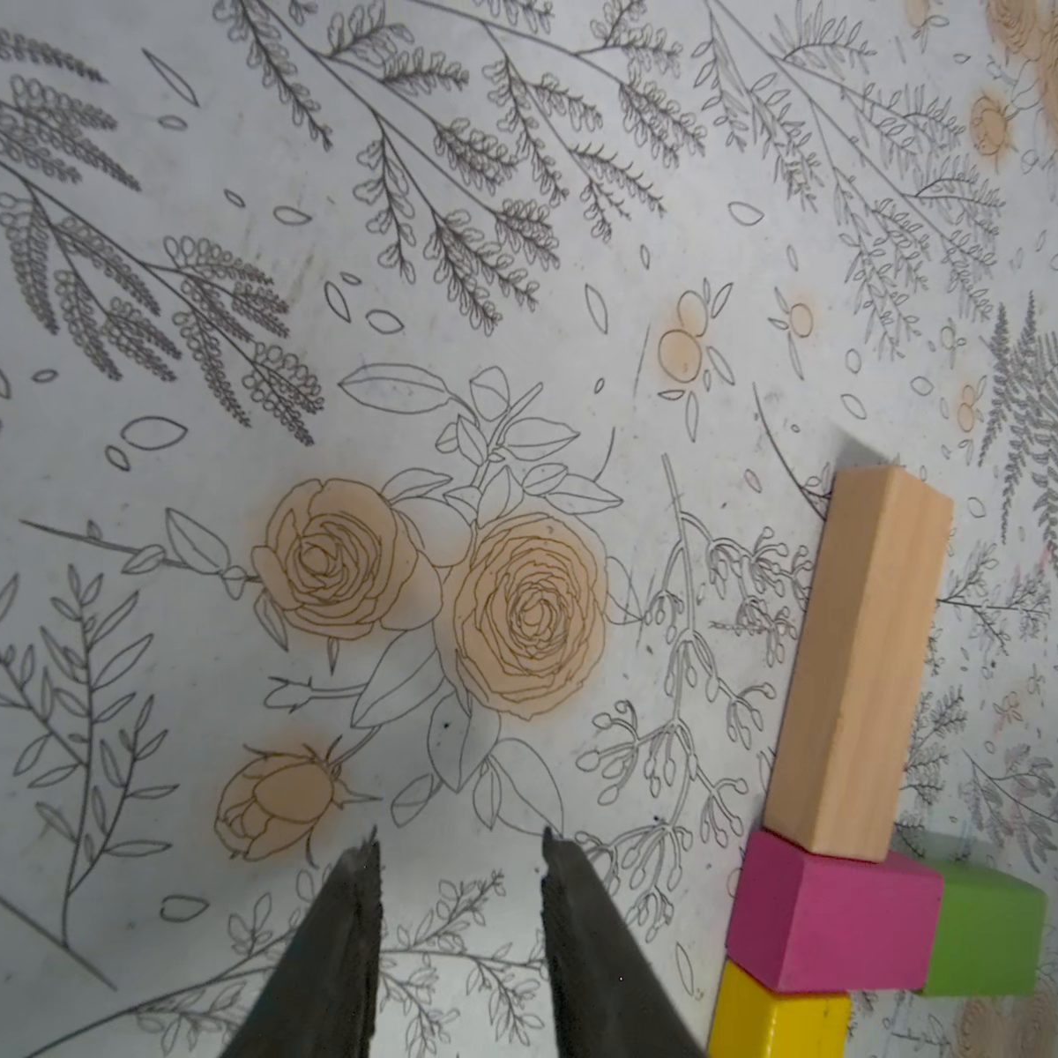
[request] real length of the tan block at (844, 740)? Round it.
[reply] 9 cm
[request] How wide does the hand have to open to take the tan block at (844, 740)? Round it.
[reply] 3 cm
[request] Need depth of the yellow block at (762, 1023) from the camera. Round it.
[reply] 13 cm
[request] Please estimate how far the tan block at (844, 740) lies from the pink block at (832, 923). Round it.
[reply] 4 cm
